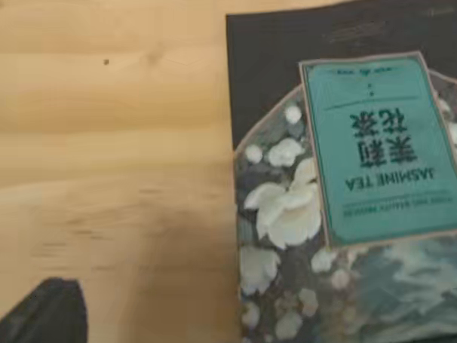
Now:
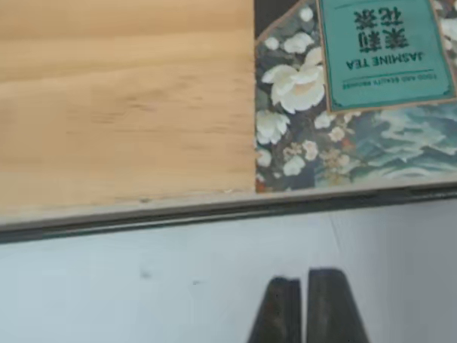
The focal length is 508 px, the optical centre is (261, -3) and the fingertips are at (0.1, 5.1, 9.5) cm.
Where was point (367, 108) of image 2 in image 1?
[374, 243]
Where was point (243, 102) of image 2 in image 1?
[221, 228]
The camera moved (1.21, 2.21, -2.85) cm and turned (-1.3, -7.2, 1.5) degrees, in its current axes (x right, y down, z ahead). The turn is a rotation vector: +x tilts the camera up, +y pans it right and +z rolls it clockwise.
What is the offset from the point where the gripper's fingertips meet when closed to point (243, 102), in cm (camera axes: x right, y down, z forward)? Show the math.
Match in image 1: (221, 228)
Lens distortion: small
With the camera's turn undone = (221, 228) rotated by (1.3, 7.2, -1.5) degrees = (291, 214)
Shift in y = 214 - 102 = 112 px
Pixels from centre = 214 - (-3) = 217 px
Depth = (focal length · move down - pixels from centre · move ahead) / shift = (508 · 2.21 - 217 · (-2.85)) / 112 = (1122.68 - (-618.45)) / 112 = 1741.13 / 112 = 15.5 cm
Right of the camera ≈ -0.6 cm
Down from the camera ≈ 3.0 cm
Offset = (right, down, depth) - fingertips = (-0.6, 3.0, 15.5) - (0.1, 5.1, 9.5) = (-0.7, -2.1, 6.0) cm
Would closing now pinch that exact spot? no
